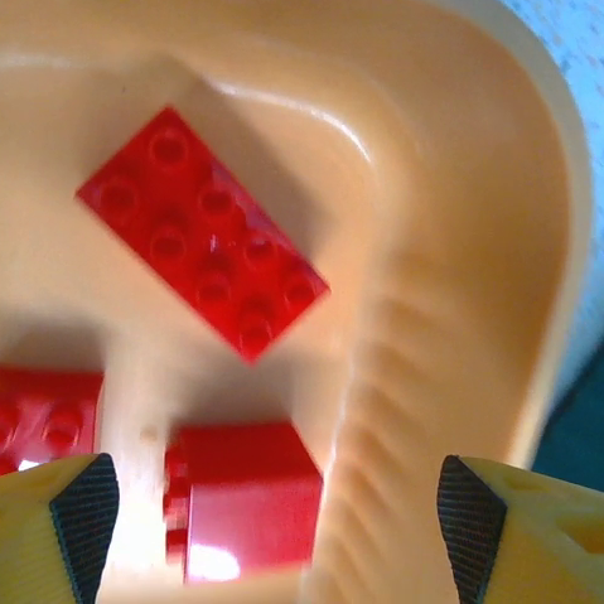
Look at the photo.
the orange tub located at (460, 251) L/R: right
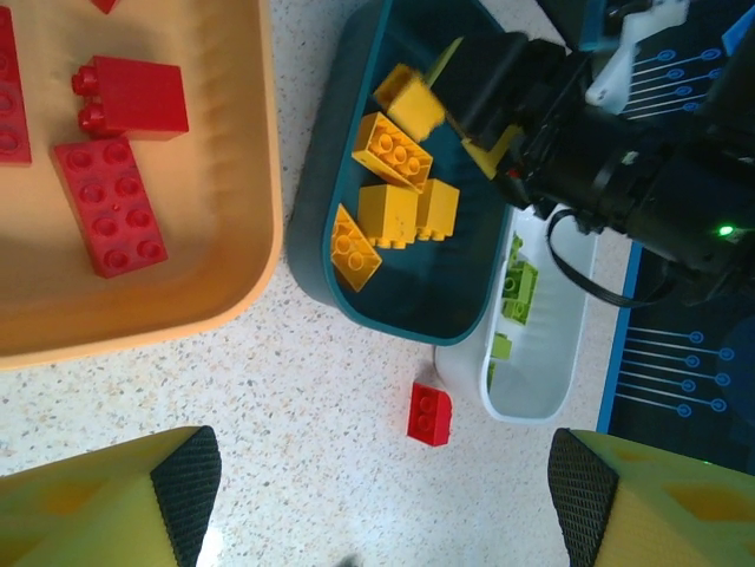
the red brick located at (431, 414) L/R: right
